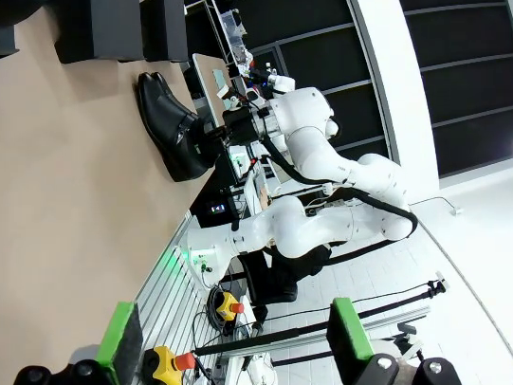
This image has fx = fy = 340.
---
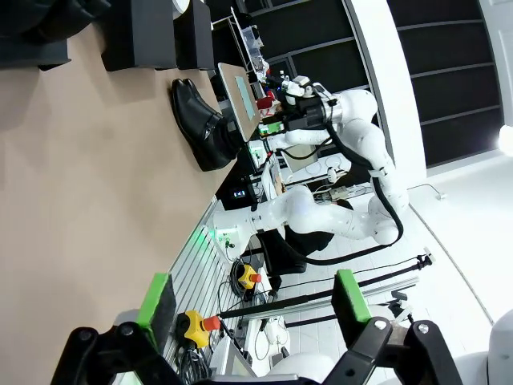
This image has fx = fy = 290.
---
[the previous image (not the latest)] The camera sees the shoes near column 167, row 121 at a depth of 2.4 feet.
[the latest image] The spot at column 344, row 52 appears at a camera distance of 12.0 feet.
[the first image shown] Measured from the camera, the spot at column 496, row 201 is 10.0 feet away.
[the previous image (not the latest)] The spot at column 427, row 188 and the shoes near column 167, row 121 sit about 12.7 feet from each other.
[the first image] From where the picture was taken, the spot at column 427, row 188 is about 12.7 feet away.
